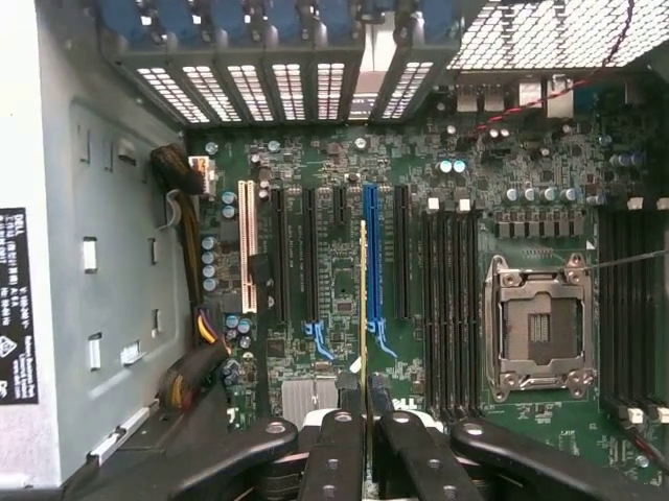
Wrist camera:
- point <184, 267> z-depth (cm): 27
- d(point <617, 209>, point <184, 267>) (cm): 29
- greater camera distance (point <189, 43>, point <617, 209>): point <617, 209>
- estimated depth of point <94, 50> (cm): 16
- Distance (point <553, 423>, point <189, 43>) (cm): 32
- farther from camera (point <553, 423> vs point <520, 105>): point <553, 423>
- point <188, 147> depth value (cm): 27
